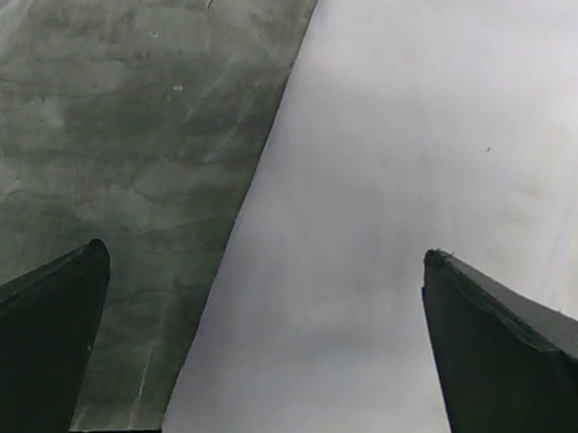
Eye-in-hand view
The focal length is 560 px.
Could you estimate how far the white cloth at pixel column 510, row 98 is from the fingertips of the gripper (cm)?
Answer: 10.7
